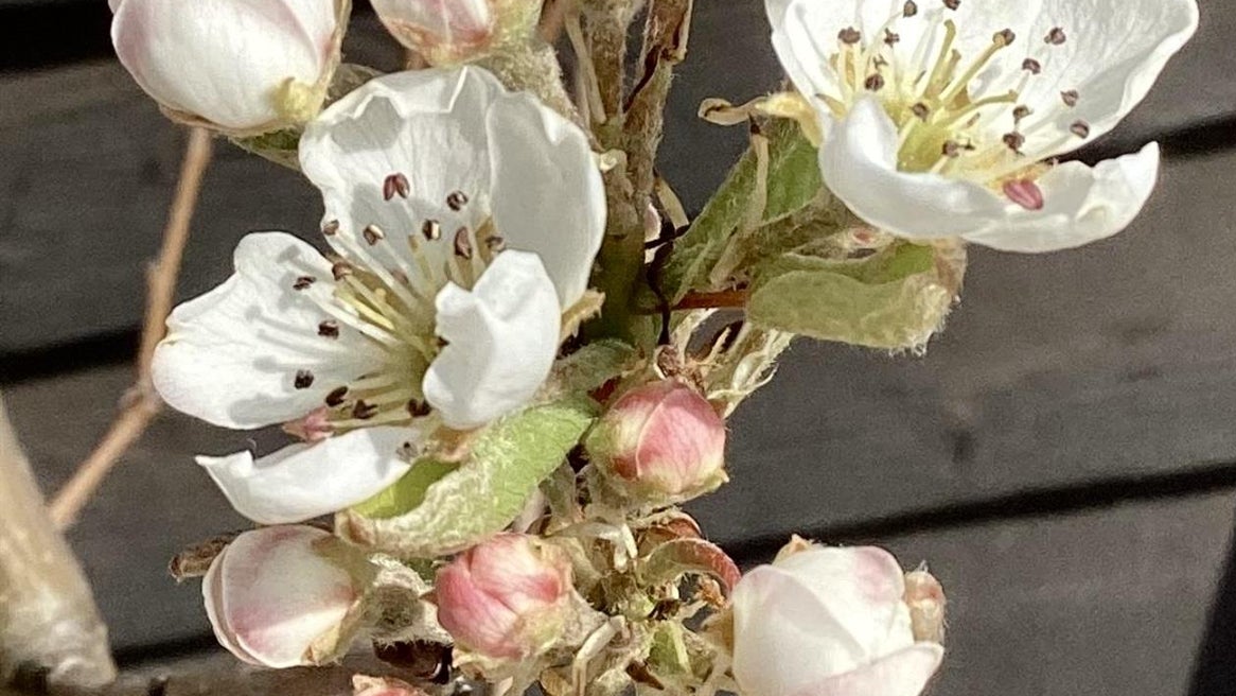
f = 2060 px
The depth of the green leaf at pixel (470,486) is fifteen centimetres.
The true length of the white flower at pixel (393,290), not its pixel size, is four centimetres.
